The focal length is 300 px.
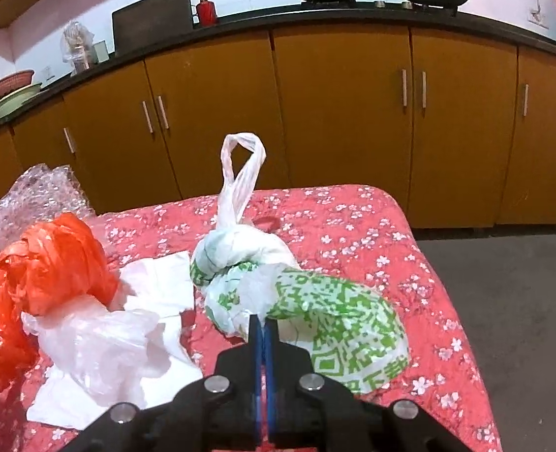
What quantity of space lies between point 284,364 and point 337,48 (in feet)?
2.689

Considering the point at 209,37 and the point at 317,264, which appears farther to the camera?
the point at 209,37

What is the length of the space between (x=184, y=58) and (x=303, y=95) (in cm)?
35.6

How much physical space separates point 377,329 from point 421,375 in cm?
7.2

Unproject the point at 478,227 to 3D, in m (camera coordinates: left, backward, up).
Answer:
(-0.744, -0.944, 0.010)

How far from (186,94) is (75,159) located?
53.5cm

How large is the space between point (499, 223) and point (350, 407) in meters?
1.183

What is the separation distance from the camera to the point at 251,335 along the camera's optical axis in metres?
0.102

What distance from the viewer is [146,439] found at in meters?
0.055

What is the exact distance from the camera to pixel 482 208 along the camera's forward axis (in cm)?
90.0

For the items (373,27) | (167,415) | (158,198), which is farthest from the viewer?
(158,198)

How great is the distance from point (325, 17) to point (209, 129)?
0.470m

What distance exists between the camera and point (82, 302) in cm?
16.1

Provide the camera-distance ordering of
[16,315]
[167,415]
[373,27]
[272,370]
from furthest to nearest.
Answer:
[373,27] > [16,315] > [272,370] > [167,415]

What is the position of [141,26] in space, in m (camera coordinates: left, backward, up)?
(0.619, -1.096, 0.962)

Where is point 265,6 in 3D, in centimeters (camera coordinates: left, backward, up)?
(4.0, -107.4, 96.7)

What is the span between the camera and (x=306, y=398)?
72 mm

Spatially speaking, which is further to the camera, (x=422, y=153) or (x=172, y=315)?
(x=422, y=153)

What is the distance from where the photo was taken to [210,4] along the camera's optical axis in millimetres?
1021

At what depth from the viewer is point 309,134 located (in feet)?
2.778

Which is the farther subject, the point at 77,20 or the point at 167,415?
the point at 77,20

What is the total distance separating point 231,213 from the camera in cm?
20.6

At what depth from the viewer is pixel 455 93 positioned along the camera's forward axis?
2.331 ft
